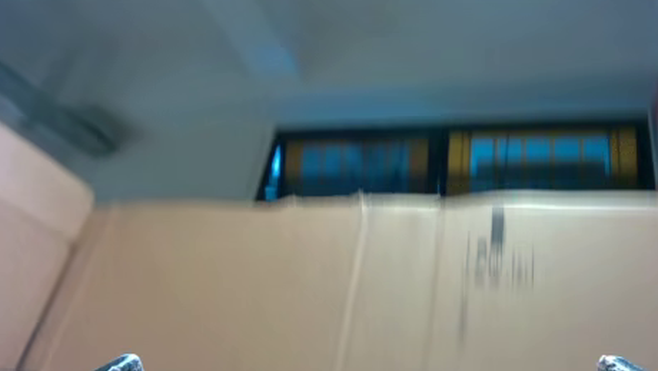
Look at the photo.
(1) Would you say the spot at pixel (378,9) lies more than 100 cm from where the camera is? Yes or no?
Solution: Yes.
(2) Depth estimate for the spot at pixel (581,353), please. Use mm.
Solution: 594 mm.
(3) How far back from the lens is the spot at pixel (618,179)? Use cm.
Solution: 227.0 cm.
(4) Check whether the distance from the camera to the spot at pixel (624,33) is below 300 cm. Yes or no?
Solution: Yes.
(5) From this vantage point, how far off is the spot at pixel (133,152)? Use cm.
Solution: 363.1 cm.
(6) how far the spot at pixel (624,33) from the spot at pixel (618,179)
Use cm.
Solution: 72.0 cm.
